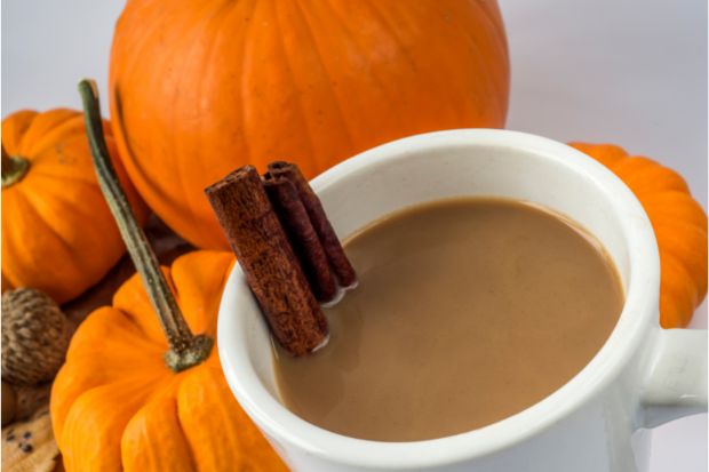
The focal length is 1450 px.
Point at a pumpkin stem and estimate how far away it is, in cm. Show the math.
Position in the image: (141, 246)
Endpoints: (79, 84), (191, 365)
Size in pixels = √((191 − 79)² + (365 − 84)²) = 302 px
Actual size ≈ 7.4 cm
Distance = focal length × actual size ÷ size in pixels = 1450 × 7.4 ÷ 302 = 35.5 cm
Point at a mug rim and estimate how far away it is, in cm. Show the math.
Position in the image: (502, 428)
Endpoints: (259, 424), (653, 232)
Size in pixels = √((653 − 259)² + (424 − 232)²) = 438 px
Actual size ≈ 7.9 cm
Distance = focal length × actual size ÷ size in pixels = 1450 × 7.9 ÷ 438 = 26.2 cm
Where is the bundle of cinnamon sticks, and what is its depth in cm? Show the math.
Position in the image: (283, 250)
Endpoints: (248, 166), (321, 344)
Size in pixels = √((321 − 248)² + (344 − 166)²) = 192 px
Actual size ≈ 3.9 cm
Distance = focal length × actual size ÷ size in pixels = 1450 × 3.9 ÷ 192 = 29.5 cm
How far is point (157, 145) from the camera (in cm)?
38.2
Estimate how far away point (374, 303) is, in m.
0.297
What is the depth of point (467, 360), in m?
0.276
